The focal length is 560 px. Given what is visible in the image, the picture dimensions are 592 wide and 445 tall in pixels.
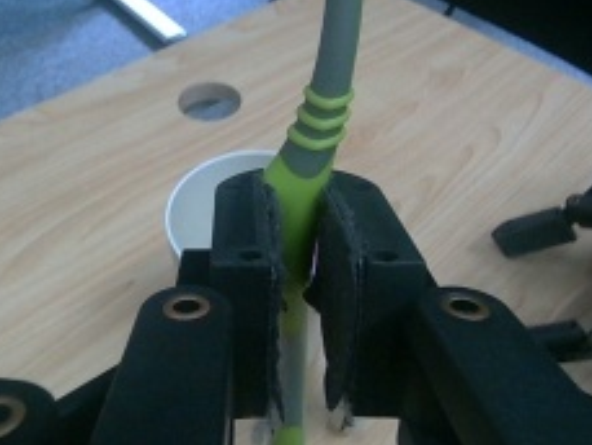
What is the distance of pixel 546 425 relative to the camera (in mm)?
57

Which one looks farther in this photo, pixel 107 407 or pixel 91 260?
pixel 91 260

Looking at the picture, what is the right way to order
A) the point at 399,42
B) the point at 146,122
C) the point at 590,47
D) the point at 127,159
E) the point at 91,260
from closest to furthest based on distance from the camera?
the point at 91,260, the point at 127,159, the point at 146,122, the point at 399,42, the point at 590,47

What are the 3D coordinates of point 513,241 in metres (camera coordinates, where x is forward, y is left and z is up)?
(0.348, -0.128, -0.011)

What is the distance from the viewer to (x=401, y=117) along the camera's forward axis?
0.44m

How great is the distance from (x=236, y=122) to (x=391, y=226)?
0.34 meters

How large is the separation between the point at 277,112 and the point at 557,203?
204 mm

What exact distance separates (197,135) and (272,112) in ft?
0.20

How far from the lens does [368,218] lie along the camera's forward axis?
0.09 meters

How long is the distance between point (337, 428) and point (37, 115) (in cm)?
31.3

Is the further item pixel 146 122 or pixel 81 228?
pixel 146 122

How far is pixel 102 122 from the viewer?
41.1 cm

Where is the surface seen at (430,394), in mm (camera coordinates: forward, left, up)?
(75, -17, -22)

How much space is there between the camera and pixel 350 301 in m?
0.08

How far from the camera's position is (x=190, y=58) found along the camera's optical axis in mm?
471

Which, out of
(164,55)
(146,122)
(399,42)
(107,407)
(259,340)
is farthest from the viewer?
(399,42)

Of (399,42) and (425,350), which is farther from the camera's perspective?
(399,42)

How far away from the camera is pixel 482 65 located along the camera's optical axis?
488mm

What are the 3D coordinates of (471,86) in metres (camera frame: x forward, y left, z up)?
(0.467, -0.141, 0.111)

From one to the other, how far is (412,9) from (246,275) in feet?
1.72

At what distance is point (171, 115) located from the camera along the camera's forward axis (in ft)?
1.39

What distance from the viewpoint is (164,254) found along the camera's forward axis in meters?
0.34

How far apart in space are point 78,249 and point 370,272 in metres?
0.29
